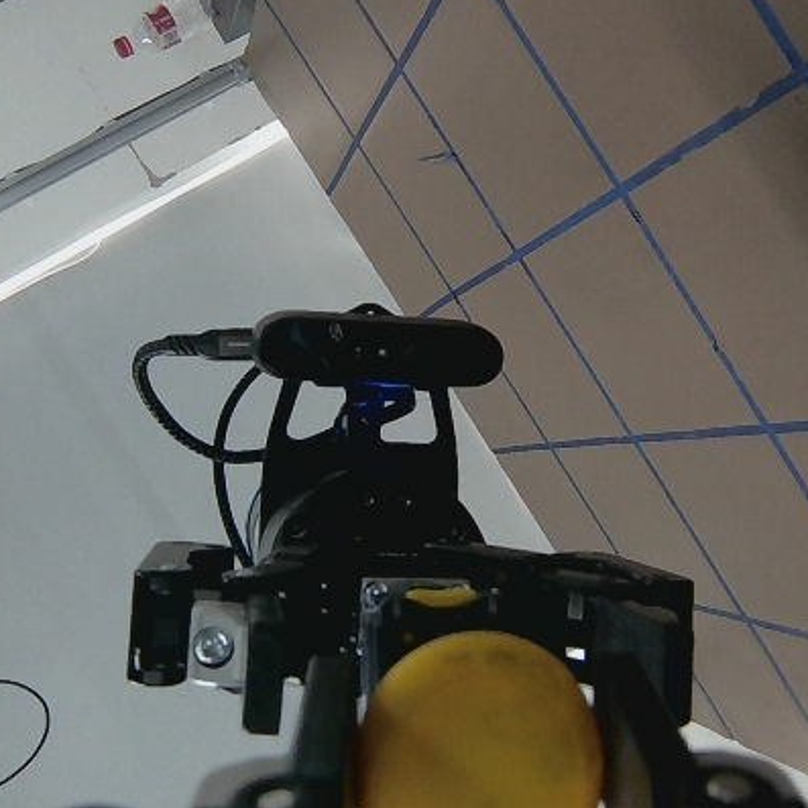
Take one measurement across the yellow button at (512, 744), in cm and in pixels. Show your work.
Actual size ≈ 3.6 cm
Endpoints: (359, 744), (599, 744)
Size in the image = 599 − 359 = 240 px
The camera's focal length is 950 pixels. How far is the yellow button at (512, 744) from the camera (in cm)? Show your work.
Depth = focal length × actual size / size in the image = 950 × 3.6 / 240 = 14.2 cm
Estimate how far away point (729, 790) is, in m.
0.11
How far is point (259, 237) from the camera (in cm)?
255.1
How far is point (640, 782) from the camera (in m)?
0.13
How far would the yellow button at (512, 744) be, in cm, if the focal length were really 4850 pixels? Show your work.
Depth = focal length × actual size / size in the image = 4850 × 3.6 / 240 = 72.8 cm
